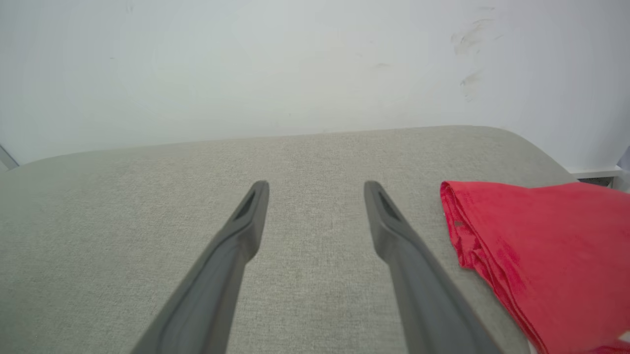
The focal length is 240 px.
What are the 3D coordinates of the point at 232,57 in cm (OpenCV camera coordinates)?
(-19.3, -27.6, 56.3)

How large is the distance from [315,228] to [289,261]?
45 millimetres

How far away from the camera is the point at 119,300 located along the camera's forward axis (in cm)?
21.2

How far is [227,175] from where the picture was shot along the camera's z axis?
0.355m

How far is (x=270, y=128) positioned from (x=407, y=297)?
0.639 meters

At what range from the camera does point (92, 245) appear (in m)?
0.268

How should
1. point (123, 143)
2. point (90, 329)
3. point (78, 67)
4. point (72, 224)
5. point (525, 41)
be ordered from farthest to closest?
point (123, 143) → point (78, 67) → point (525, 41) → point (72, 224) → point (90, 329)

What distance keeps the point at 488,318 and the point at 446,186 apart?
0.432ft

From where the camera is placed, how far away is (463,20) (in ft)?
1.611

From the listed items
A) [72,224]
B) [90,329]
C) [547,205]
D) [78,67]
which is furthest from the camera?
[78,67]

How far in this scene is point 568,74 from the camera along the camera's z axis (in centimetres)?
52.9

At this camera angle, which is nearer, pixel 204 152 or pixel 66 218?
pixel 66 218

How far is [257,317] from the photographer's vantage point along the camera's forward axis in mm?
191

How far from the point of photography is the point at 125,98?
0.639 m

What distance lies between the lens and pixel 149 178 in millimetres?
372

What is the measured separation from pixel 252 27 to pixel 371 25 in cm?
26.0

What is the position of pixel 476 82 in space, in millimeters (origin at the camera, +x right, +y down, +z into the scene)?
(388, -218, 561)

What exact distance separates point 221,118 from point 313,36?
12.72 inches

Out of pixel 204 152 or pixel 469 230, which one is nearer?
pixel 469 230

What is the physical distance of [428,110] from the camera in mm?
610

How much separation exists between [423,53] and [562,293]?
52.4cm

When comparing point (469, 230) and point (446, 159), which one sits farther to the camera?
point (446, 159)

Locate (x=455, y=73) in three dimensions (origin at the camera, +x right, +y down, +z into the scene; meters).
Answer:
(0.330, -0.237, 0.553)
